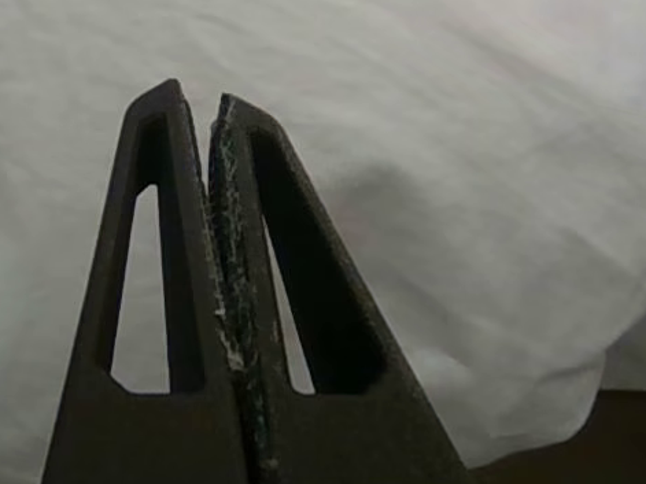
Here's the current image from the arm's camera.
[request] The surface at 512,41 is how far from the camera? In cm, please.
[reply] 26.8cm.
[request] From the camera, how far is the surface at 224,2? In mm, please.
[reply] 236mm.
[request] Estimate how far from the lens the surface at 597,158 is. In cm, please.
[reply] 28.0cm.
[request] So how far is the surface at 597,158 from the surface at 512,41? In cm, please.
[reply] 4.4cm.
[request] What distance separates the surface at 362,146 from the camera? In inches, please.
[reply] 10.0in.
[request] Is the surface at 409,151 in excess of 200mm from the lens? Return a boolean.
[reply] True
